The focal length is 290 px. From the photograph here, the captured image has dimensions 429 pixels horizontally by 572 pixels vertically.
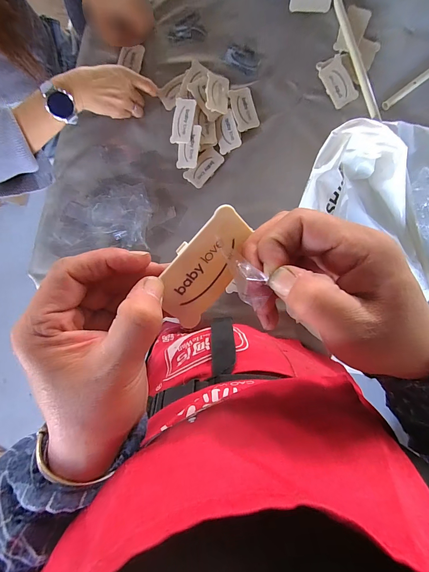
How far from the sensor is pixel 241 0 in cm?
52.3

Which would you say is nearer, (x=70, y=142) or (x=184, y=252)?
(x=184, y=252)

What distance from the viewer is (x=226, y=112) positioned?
53.1 cm

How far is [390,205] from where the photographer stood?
50.5 centimetres

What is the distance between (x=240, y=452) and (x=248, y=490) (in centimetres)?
2.9

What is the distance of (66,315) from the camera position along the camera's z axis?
0.161m

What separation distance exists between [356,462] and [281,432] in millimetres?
40

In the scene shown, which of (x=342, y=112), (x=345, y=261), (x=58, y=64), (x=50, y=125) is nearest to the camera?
(x=345, y=261)

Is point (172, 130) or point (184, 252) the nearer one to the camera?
point (184, 252)

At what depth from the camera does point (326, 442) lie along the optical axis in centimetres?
16.8

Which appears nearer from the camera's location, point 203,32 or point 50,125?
point 50,125

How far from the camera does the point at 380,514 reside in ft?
0.432

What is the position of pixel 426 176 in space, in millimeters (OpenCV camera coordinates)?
(372, -193, 513)

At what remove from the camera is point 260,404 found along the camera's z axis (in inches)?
7.60

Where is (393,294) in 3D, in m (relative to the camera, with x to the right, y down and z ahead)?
(0.089, 0.004, 0.146)

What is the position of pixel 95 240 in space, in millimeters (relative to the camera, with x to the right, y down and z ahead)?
(-223, -85, 549)

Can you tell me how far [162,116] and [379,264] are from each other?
530 mm

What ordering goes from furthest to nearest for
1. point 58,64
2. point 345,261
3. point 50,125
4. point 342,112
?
1. point 58,64
2. point 342,112
3. point 50,125
4. point 345,261

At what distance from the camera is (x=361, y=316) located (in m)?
0.144

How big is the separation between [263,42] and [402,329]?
0.597m

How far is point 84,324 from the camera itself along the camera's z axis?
0.181 m

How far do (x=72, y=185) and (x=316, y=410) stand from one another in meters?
0.560

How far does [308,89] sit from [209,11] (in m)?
0.230
